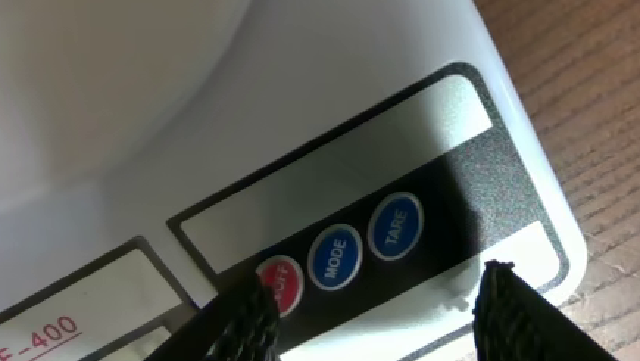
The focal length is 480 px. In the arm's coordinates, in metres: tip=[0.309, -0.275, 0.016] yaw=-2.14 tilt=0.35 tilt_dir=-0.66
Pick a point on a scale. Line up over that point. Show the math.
Scale: at (345, 173)
Spot straight below the gripper: (369, 285)
Gap right in the image ≈ -0.005 m
Gap up in the image ≈ 0.025 m
Image right, in the arm's axes = (cos(yaw), sin(yaw)) = (cos(-2.14), sin(-2.14)) = (-0.539, -0.842)
Image up, in the arm's axes = (-sin(yaw), cos(yaw)) = (0.842, -0.539)
Move = gap right · image right + gap up · image up = -0.005 · (-0.539, -0.842) + 0.025 · (0.842, -0.539) = (0.024, -0.009) m
Goal = tip + move = (0.309, -0.275) + (0.024, -0.009) = (0.333, -0.284) m
Distance to move = √(0.024² + (-0.009)²) = 0.026 m
Already lined up (within 0.02 m)? 0.026 ≥ 0.02, so no
